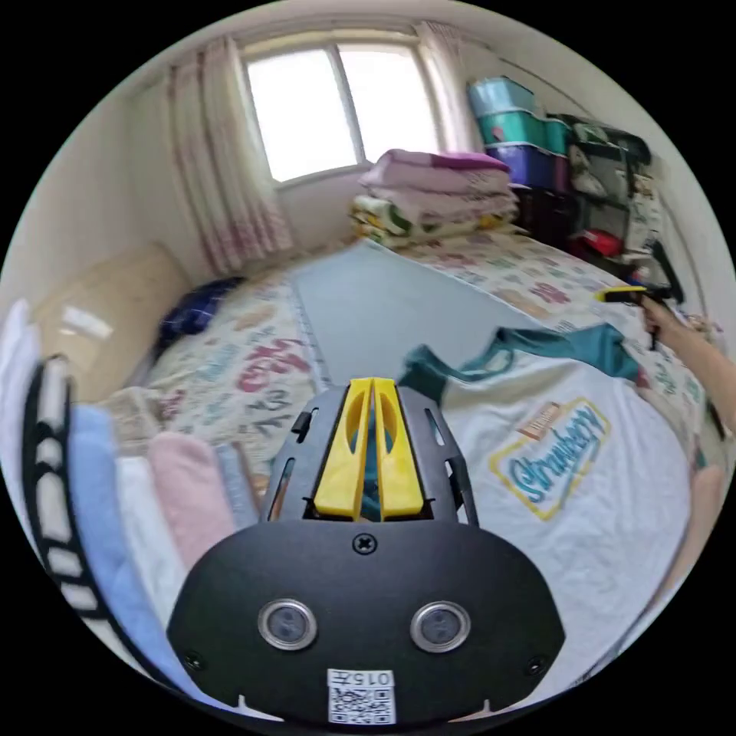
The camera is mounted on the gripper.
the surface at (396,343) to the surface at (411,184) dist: 1.10 meters
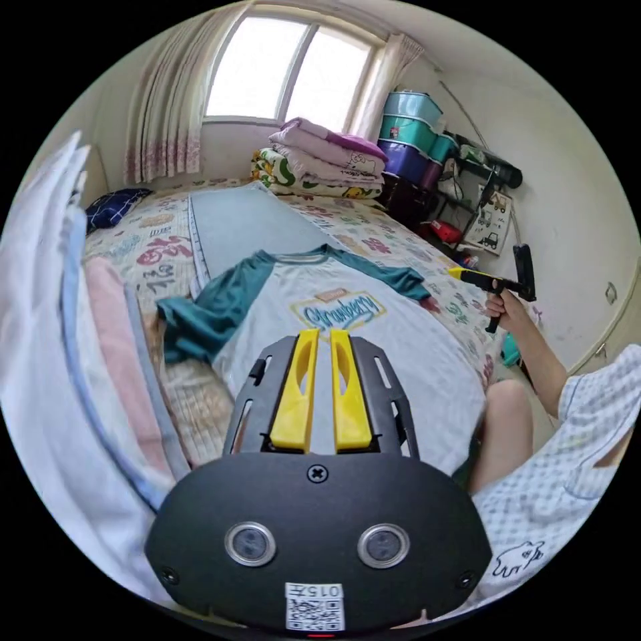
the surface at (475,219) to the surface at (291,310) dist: 2.55 meters
